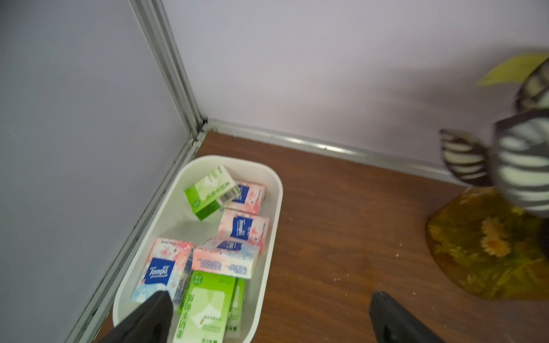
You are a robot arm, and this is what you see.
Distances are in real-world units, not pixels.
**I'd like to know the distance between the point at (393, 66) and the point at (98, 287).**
56.9 cm

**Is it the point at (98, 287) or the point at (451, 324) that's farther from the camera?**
The point at (98, 287)

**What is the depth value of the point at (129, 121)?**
31.9 cm

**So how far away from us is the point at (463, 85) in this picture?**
28.4 cm

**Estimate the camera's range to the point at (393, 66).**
29.0 cm

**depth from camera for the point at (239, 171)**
34.6 cm

